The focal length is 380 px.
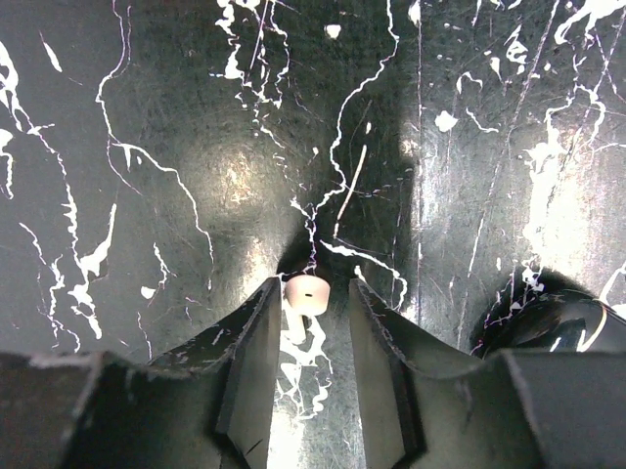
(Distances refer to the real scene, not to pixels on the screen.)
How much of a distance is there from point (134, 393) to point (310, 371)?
0.136 metres

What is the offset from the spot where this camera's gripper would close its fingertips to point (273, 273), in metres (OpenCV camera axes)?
(-0.015, -0.006, 0.003)

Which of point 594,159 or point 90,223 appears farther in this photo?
point 90,223

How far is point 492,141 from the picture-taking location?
0.433 feet

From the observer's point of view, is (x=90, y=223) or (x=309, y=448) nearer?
(x=90, y=223)

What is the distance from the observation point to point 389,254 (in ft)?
0.484

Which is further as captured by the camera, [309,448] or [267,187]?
[309,448]

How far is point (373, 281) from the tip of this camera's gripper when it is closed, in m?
0.024

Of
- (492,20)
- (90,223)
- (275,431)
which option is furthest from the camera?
(275,431)

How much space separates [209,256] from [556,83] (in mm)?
139

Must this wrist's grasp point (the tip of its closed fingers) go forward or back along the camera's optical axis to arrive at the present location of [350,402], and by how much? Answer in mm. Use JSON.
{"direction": "forward", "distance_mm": 20}

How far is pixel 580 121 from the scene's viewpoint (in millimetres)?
128

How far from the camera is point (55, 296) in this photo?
0.168 m

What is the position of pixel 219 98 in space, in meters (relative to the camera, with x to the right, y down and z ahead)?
(-0.035, -0.050, 0.137)

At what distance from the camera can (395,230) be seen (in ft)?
0.474

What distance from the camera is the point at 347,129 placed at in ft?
0.445

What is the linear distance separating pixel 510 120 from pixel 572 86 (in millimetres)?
21

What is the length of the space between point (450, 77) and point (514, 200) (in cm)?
4.9

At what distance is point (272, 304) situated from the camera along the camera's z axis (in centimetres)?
12.2

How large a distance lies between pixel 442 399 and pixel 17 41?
17.9 cm

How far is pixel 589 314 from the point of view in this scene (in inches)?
5.03

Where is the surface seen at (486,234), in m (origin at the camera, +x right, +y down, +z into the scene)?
(0.063, -0.002, 0.142)

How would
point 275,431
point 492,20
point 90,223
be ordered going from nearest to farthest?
point 492,20, point 90,223, point 275,431

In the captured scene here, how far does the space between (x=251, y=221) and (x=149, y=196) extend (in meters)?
0.042

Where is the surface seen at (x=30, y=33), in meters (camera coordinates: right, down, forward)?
(-0.103, -0.074, 0.136)

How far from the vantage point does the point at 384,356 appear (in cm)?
7.8

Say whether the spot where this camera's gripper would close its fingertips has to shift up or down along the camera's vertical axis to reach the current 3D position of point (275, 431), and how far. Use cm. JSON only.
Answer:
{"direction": "down", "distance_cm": 7.1}
